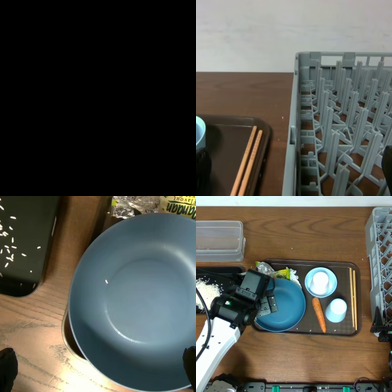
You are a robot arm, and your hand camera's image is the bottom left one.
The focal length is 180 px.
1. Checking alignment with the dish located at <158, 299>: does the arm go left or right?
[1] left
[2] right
[2] right
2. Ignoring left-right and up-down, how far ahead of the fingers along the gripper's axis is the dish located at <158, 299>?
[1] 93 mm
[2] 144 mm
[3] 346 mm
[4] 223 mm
[2] 144 mm
